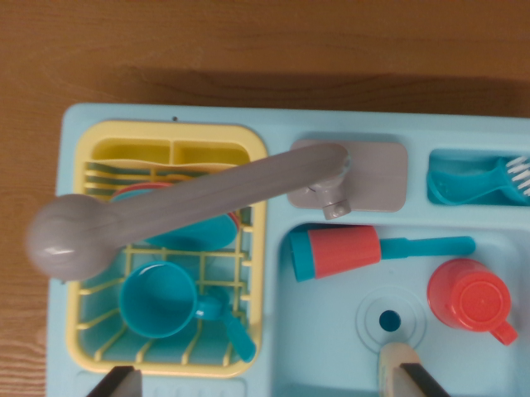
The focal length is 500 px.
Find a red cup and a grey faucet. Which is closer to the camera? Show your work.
Red cup: pixel (468, 297), depth ≈ 38.4 cm
Grey faucet: pixel (78, 233), depth ≈ 17.9 cm
Depths: 17.9 < 38.4
Closer to the camera: grey faucet
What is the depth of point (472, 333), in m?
0.428
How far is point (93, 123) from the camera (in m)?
0.385
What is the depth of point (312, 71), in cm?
47.8
